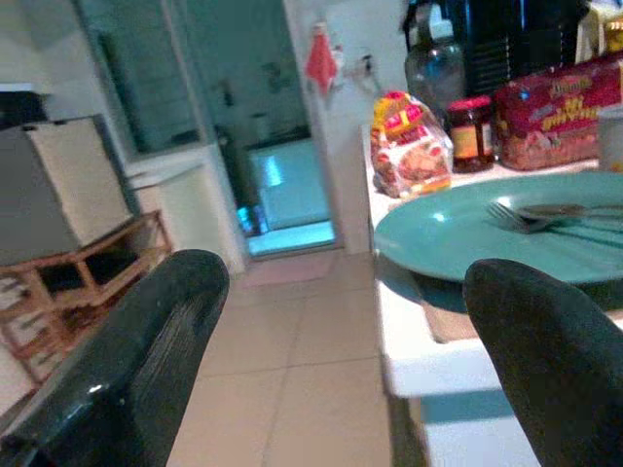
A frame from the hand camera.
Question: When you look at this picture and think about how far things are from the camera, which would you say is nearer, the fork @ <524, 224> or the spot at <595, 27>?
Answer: The fork @ <524, 224>.

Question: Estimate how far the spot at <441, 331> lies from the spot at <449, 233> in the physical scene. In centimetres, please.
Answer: 12.7 cm.

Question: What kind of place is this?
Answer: An indoor room, likely a home kitchen or dining area

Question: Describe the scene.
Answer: A tilted, slightly blurry view shows a room with a pale tiled floor and an open doorway at the back. On the right, a white counter or table holds a large teal plate with cutlery, with packaged food, a jar and a bottle behind it. Two dark gripper fingers reach in from the bottom of the view.

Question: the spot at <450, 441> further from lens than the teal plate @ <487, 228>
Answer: No.

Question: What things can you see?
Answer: I can see a teal plate with a fork and other cutlery, a jar with a red lid, a colourful food bag, a dark red package, a clear bottle, and a wooden frame or rack on the left.

